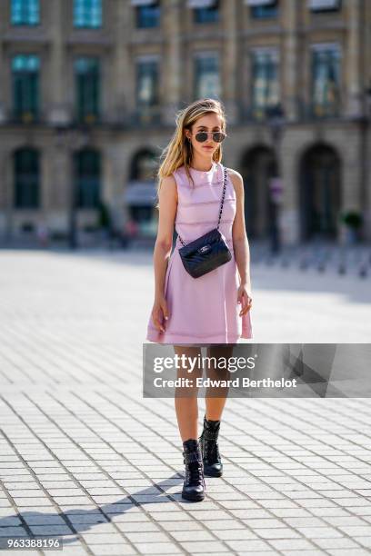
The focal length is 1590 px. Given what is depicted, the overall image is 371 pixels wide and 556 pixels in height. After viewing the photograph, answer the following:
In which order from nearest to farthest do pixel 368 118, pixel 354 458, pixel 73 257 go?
pixel 354 458 → pixel 73 257 → pixel 368 118

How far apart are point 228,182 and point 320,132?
224ft

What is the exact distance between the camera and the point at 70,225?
77.9 meters

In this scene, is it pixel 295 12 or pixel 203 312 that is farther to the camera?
pixel 295 12

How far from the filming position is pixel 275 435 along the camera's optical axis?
457 inches

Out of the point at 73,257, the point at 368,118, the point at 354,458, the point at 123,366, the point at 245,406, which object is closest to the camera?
the point at 354,458

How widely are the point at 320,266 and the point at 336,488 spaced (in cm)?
3597

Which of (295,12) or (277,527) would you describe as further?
(295,12)

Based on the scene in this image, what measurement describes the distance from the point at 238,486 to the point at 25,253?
5702 centimetres

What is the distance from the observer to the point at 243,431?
11801 millimetres

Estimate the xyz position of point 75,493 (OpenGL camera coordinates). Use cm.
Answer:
(-63, -122, -900)

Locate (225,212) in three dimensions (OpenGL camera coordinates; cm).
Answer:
(23, 38, -914)

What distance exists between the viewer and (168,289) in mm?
9116

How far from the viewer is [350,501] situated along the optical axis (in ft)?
29.0

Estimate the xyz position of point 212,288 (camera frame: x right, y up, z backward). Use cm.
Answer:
(15, -6, -903)

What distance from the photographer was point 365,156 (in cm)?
7644

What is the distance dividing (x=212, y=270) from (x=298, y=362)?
24.1 ft

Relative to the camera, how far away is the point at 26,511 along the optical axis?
8397mm

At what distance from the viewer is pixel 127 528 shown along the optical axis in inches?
317

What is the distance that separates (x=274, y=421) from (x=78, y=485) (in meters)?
3.43

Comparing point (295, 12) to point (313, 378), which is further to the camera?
point (295, 12)

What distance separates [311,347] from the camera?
18.4m

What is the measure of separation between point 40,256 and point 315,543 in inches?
2076
